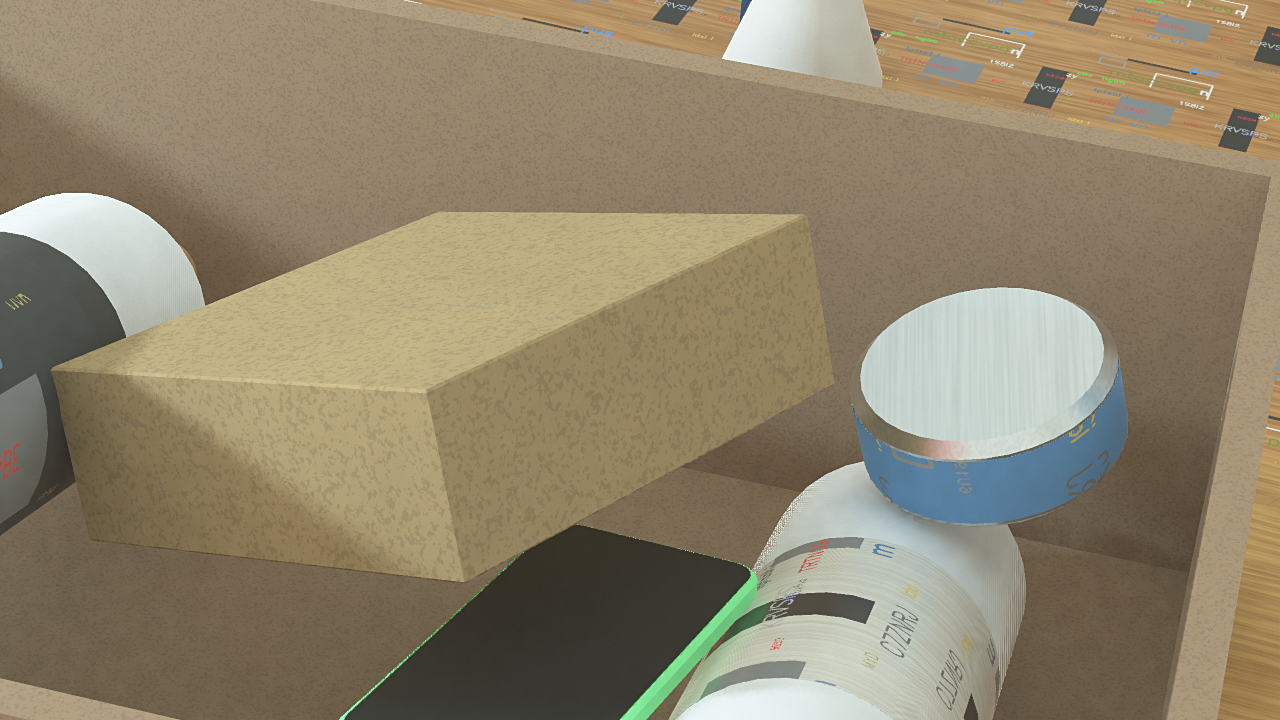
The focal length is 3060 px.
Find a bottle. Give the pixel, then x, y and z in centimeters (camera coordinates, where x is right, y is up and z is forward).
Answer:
(866, 616), at (6.5, -7.4, 88.0)

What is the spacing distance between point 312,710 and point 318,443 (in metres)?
0.20

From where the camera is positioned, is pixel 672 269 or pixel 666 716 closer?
pixel 672 269

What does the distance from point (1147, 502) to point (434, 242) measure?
28.9cm

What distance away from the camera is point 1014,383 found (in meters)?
0.95

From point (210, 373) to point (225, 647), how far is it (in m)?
0.20

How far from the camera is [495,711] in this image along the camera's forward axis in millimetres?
831

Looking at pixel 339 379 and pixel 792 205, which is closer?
pixel 339 379

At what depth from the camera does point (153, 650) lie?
104.0 cm

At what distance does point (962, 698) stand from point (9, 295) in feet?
1.01

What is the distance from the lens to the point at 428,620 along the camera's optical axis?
3.486 ft

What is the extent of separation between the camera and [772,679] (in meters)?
0.83

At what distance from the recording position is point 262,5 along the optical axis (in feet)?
3.57

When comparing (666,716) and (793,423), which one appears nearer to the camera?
(666,716)

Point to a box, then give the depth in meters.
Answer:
(446, 388), 0.814 meters

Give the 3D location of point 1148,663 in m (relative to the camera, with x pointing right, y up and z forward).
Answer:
(0.178, -0.106, 1.068)

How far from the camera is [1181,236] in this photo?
1042 millimetres

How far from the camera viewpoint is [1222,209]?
1032mm

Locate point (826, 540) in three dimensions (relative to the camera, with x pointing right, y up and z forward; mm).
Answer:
(57, -55, 940)
